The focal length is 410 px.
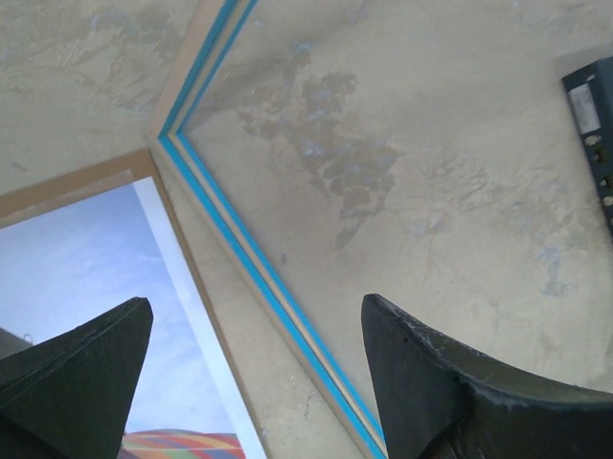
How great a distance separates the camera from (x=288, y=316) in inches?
14.79

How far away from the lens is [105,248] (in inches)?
13.19

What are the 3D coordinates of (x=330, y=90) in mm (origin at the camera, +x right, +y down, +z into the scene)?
(23, -136, 404)

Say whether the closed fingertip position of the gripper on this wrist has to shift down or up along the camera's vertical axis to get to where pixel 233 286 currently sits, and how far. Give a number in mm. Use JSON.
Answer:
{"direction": "down", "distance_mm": 25}

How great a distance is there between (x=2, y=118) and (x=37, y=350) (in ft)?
1.065

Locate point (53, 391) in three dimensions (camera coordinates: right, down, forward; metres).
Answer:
(-0.050, 0.032, 0.077)

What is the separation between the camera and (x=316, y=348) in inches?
14.98

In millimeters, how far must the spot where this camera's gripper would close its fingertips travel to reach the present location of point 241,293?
226

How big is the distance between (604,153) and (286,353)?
399mm

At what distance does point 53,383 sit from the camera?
77 millimetres

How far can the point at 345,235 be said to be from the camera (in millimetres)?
398

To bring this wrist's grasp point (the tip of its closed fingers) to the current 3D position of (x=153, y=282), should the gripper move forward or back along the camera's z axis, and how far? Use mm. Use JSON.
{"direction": "forward", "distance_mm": 196}

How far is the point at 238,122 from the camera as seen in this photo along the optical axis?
376 mm

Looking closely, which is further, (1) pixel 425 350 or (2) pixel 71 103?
(2) pixel 71 103

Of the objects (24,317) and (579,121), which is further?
(579,121)

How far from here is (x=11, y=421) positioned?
64mm

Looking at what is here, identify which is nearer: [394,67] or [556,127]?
[394,67]

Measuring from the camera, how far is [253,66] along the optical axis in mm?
385

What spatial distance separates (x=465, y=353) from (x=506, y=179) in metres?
0.409

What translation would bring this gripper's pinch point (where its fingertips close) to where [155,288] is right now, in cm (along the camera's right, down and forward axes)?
(-11.1, 2.4, 19.6)

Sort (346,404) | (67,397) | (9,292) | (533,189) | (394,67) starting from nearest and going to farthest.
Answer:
1. (67,397)
2. (9,292)
3. (346,404)
4. (394,67)
5. (533,189)

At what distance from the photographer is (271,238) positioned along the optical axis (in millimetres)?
378

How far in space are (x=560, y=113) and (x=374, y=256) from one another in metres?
0.279

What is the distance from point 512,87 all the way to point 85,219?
0.455m

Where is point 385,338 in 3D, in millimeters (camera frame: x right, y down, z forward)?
(23, 32, 120)

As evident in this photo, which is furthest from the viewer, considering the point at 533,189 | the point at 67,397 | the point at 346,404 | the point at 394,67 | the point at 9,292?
the point at 533,189

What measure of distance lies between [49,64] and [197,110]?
12.9cm
